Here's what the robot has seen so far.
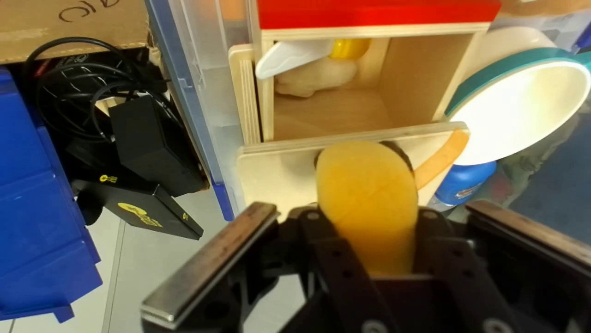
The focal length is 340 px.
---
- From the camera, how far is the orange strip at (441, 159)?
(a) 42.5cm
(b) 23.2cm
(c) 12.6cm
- (b)
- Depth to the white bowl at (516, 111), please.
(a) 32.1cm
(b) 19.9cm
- (a)
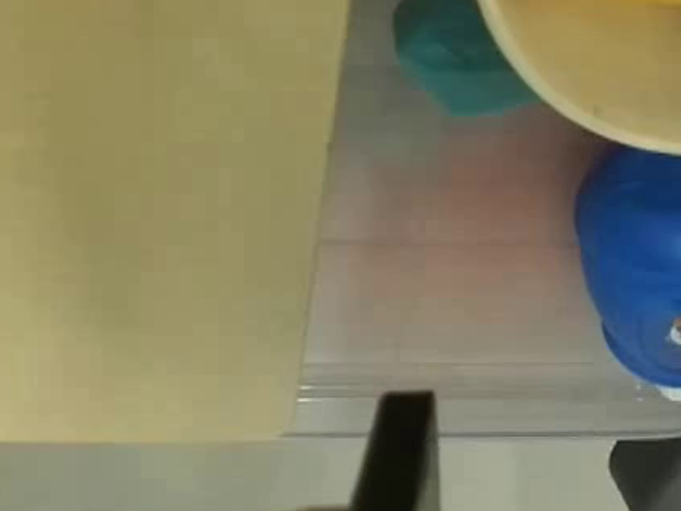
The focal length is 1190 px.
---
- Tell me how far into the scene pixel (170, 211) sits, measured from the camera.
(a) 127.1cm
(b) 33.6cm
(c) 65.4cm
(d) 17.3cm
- (d)
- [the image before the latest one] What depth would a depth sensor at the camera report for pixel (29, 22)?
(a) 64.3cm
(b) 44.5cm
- (b)
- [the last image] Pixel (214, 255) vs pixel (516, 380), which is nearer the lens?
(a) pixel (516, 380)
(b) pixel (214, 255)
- (b)
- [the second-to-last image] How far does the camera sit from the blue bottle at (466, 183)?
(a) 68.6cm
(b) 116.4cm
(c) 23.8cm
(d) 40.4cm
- (d)
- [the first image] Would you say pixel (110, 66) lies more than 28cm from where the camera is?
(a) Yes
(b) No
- (a)
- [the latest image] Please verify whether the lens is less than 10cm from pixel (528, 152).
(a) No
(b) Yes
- (a)
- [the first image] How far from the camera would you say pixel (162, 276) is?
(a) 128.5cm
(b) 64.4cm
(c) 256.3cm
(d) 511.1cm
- (a)
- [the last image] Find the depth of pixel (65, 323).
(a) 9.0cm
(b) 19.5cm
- (b)
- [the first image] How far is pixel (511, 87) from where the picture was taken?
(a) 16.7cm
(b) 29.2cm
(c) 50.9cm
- (b)
